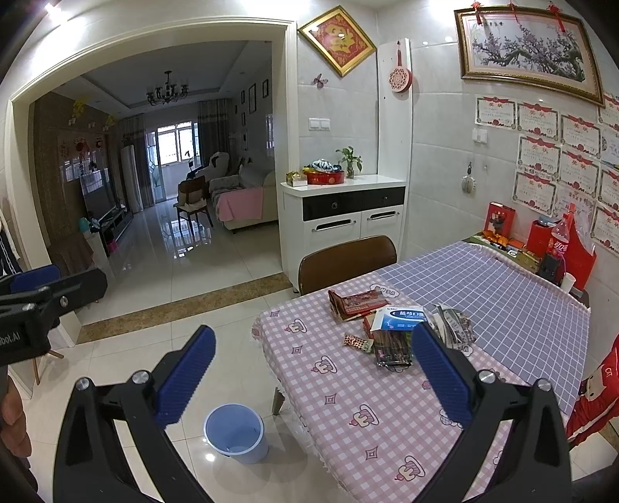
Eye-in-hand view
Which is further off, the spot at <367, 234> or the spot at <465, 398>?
spot at <367, 234>
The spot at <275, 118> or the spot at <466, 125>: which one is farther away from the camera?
spot at <275, 118>
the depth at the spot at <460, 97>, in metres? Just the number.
1.1
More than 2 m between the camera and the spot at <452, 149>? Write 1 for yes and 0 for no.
0
